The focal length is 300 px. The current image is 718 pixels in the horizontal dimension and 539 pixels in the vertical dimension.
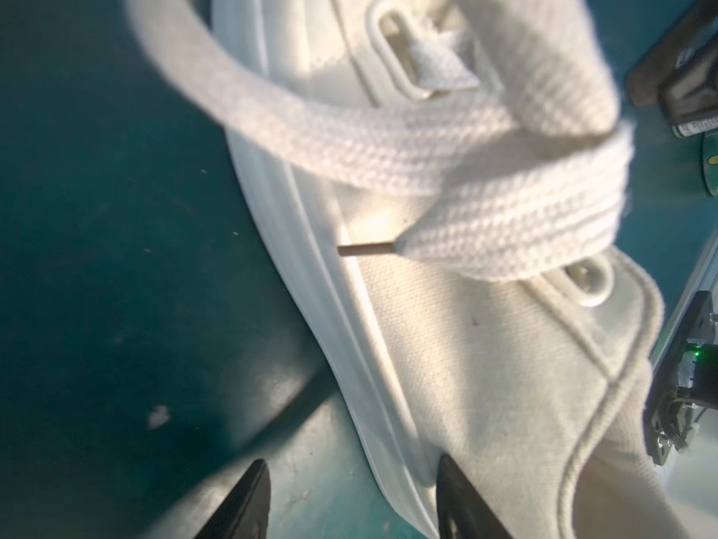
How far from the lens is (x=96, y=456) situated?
0.082 metres

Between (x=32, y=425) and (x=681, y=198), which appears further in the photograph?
(x=681, y=198)

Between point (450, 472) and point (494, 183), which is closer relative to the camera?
point (494, 183)

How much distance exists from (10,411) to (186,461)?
0.046 metres

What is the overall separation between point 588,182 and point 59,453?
141 mm

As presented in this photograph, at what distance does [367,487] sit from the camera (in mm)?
129

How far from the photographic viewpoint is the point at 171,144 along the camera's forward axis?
9.4 cm

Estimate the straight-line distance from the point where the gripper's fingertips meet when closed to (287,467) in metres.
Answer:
0.035

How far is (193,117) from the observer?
9.6 centimetres

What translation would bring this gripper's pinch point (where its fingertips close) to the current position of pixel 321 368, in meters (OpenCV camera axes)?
(-0.012, -0.020, 0.028)

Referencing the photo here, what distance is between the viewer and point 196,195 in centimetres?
9.7

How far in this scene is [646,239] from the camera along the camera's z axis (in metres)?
0.284

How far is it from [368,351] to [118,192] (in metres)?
0.085

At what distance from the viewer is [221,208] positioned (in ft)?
0.329

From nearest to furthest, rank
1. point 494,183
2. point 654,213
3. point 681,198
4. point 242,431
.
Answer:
point 494,183, point 242,431, point 654,213, point 681,198

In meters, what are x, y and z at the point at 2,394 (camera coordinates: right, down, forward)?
(-0.092, 0.030, 0.073)

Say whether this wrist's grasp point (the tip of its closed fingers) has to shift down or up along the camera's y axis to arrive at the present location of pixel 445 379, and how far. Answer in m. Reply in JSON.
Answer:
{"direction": "up", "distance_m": 0.026}

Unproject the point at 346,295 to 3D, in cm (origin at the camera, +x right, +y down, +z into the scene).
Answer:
(-0.4, 0.8, 8.9)

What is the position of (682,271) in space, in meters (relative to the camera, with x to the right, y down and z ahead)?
(0.352, 0.003, 0.337)

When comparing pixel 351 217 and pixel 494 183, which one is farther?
pixel 351 217

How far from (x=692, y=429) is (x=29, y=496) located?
0.520m

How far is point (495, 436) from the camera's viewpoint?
0.087 metres

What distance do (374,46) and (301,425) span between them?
0.388ft

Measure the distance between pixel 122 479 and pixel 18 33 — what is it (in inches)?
4.52

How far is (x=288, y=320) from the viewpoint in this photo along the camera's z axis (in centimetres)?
11.2

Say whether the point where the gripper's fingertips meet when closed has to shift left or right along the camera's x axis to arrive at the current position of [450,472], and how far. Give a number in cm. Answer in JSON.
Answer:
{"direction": "right", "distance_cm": 2.8}

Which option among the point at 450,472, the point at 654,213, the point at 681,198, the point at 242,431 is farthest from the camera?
the point at 681,198
